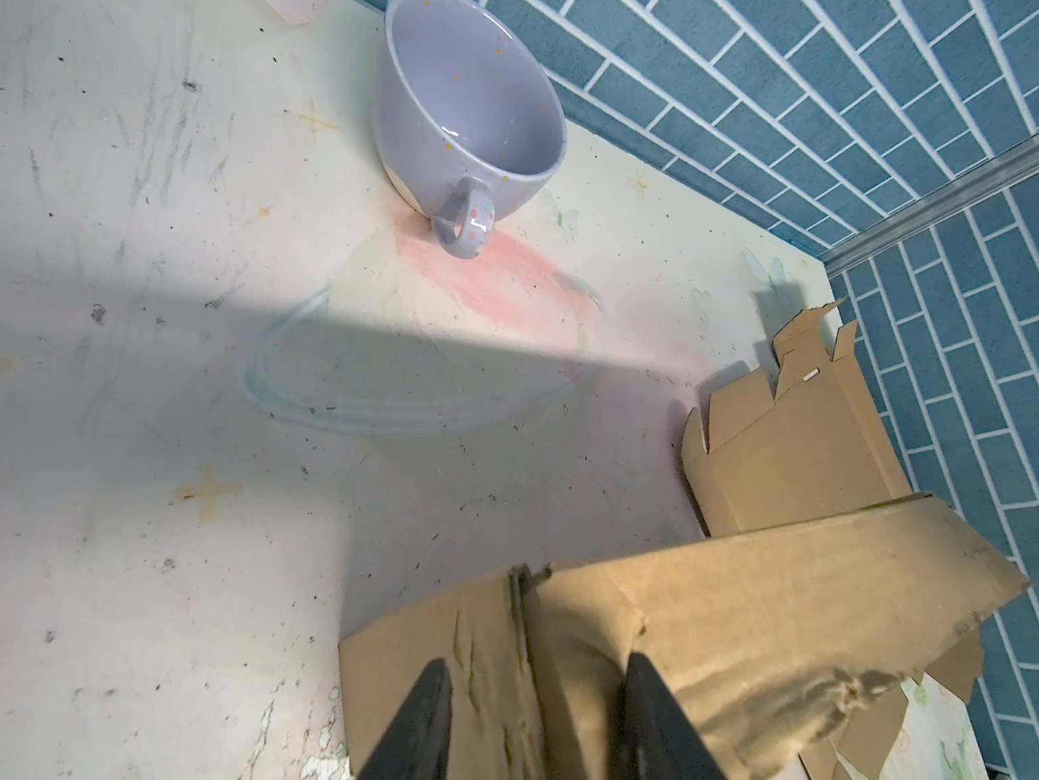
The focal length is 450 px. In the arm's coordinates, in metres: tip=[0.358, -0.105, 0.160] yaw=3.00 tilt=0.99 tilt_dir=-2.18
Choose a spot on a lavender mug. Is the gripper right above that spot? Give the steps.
Lavender mug: at (471, 131)
Where the gripper would land: (527, 676)
Error right in the image ~ 0.040 m, ignoring height (the point only appears left of the landing spot because of the viewpoint)
Error up in the image ~ 0.314 m
Image right, in the arm's axes = (cos(yaw), sin(yaw)) = (cos(3.00), sin(3.00)) = (-0.990, 0.141)
Image up, in the arm's axes = (-sin(yaw), cos(yaw)) = (-0.141, -0.990)
Move = error right * image right + error up * image up = 0.040 * (-0.990, 0.141) + 0.314 * (-0.141, -0.990) = (-0.084, -0.305) m
Goal = tip + move = (0.358, -0.105) + (-0.084, -0.305) = (0.274, -0.410) m
Length of the move = sqrt((-0.084)**2 + (-0.305)**2) = 0.316 m
Lined up (within 0.02 m)? 0.316 >= 0.02, so no
